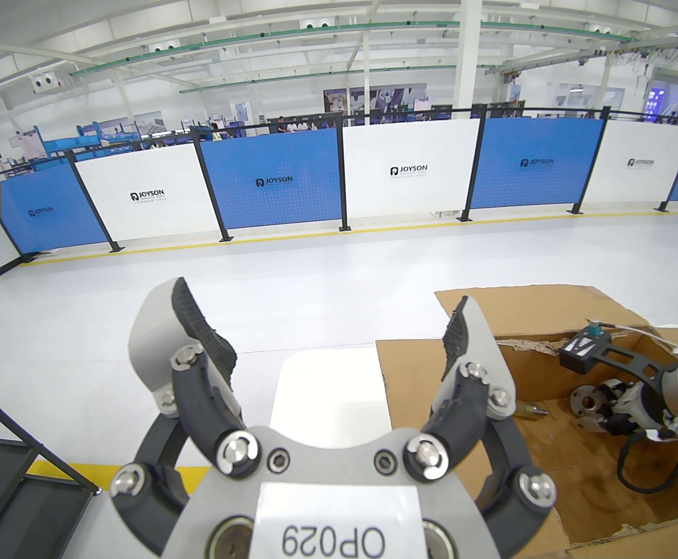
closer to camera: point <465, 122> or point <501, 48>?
point <465, 122>
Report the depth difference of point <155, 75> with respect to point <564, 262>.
18.0 feet
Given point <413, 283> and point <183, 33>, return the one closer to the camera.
point <413, 283>
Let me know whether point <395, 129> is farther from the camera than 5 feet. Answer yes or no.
yes
